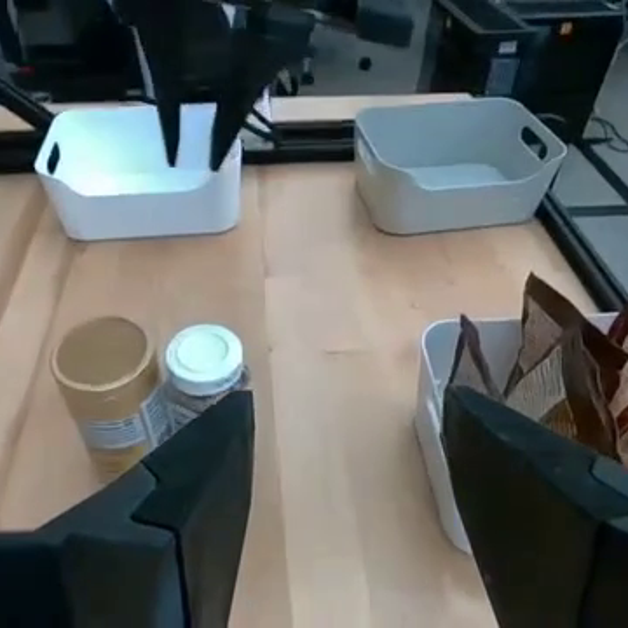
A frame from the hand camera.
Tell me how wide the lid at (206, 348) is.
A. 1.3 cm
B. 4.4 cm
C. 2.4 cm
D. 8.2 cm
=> B
